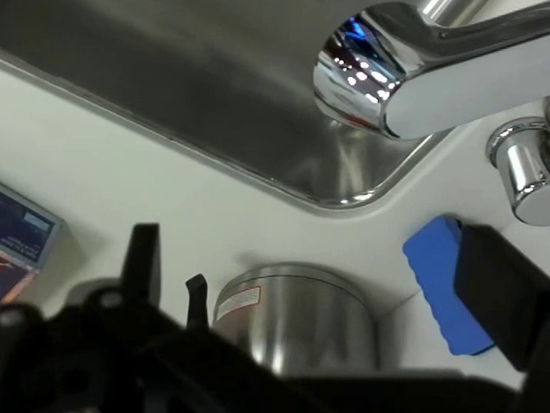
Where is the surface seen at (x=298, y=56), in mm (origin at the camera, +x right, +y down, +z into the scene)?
(22, -147, 557)

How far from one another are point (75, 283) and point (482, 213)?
41.9 centimetres

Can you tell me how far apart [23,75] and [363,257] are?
340 mm

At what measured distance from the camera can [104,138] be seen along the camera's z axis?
18.50 inches

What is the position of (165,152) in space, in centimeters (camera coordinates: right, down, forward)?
(-9.5, -4.6, 47.9)

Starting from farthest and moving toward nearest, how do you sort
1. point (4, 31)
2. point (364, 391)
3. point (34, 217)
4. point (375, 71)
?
1. point (34, 217)
2. point (4, 31)
3. point (375, 71)
4. point (364, 391)

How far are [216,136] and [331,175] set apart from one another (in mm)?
110

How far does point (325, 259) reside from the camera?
546 mm

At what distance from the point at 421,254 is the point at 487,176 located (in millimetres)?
82

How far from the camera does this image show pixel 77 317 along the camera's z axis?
0.109 meters

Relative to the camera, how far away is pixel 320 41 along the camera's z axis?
1.782 ft

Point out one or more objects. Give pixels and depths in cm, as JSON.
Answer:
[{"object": "small metal cap", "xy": [539, 174], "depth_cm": 39.2}]

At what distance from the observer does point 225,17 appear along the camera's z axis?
53.0 cm

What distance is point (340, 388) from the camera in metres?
0.096

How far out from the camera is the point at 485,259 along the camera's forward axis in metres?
0.154

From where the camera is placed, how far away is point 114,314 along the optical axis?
0.356ft

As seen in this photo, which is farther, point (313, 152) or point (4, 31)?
point (313, 152)

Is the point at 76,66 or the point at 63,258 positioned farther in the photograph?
the point at 63,258
